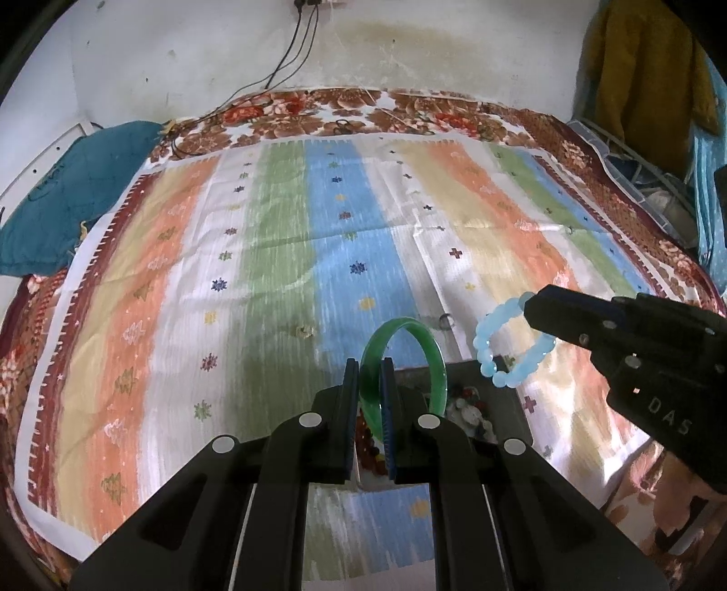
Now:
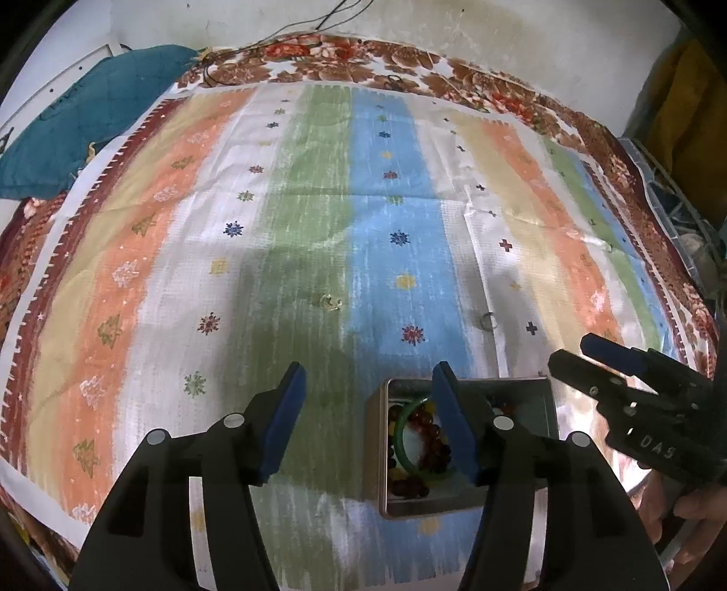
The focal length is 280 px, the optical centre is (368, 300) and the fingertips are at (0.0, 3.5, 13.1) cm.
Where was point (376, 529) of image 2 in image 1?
[371, 517]
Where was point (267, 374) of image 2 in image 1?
[259, 395]
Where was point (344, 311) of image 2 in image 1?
[317, 336]
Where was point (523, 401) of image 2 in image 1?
[485, 382]
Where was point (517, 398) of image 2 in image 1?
[479, 381]
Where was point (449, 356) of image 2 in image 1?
[411, 357]
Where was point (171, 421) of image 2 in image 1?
[186, 445]
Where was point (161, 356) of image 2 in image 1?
[172, 395]
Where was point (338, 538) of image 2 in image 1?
[337, 526]
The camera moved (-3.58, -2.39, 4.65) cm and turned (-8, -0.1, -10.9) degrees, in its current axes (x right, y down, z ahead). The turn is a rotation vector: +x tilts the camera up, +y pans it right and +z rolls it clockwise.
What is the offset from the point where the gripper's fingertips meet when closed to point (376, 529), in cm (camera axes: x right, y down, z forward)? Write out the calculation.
In image 1: (371, 517)
Lens distortion: too large to triangulate
Estimated depth ≈ 16.4 cm
Right of the camera ≈ 0.7 cm
Down from the camera ≈ 17.8 cm
From the fingertips = (right, down, depth) - fingertips = (0.7, 17.8, 16.4) - (0.0, 3.5, 13.1) = (0.7, 14.3, 3.3) cm
If I closed now, would that point be between the fingertips? no
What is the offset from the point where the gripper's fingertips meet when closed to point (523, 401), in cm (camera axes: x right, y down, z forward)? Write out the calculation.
In image 1: (485, 382)
Lens distortion: too large to triangulate
Estimated depth ≈ 20.8 cm
Right of the camera ≈ 13.7 cm
Down from the camera ≈ 8.9 cm
From the fingertips = (right, down, depth) - fingertips = (13.7, 8.9, 20.8) - (0.0, 3.5, 13.1) = (13.7, 5.4, 7.7) cm
If I closed now, would that point be between the fingertips? no
